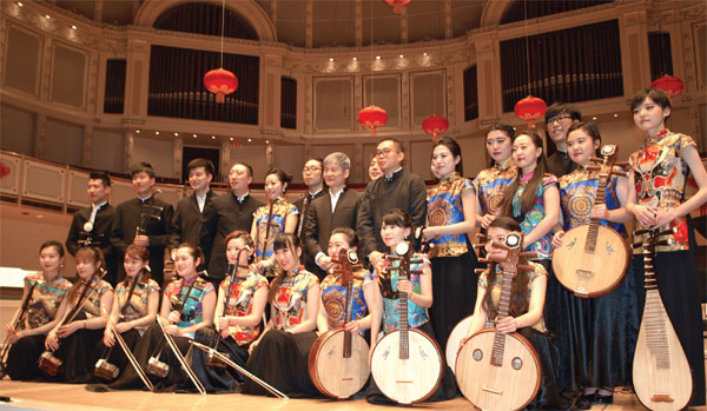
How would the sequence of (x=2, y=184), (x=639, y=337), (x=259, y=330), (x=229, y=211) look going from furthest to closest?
(x=2, y=184), (x=229, y=211), (x=259, y=330), (x=639, y=337)

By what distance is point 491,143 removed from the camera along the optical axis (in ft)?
11.9

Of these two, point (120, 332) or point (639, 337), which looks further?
point (120, 332)

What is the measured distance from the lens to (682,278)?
2938 mm

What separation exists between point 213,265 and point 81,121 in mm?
9781

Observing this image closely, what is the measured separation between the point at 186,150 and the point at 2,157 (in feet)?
15.0

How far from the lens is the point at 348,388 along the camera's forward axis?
3.40 m

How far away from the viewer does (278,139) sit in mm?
14219

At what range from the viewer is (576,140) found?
335cm

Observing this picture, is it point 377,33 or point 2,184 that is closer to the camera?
point 2,184

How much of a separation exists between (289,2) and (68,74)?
518 centimetres

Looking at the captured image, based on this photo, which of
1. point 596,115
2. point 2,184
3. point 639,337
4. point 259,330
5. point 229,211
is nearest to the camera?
point 639,337

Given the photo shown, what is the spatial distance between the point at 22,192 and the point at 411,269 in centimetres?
938

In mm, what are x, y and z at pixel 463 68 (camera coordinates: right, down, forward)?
(2486, -3084, 13906)

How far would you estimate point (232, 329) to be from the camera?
4.10 m

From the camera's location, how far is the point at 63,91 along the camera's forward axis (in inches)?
509

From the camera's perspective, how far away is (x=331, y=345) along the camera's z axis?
339 cm

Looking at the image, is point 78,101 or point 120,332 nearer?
point 120,332

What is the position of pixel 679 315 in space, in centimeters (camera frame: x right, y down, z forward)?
(155, 52, 293)

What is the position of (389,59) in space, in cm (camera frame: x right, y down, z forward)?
(85, -344, 1449)

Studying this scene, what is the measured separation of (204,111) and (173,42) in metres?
1.65

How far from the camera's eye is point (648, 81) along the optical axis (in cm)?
1193

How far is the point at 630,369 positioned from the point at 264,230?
106 inches
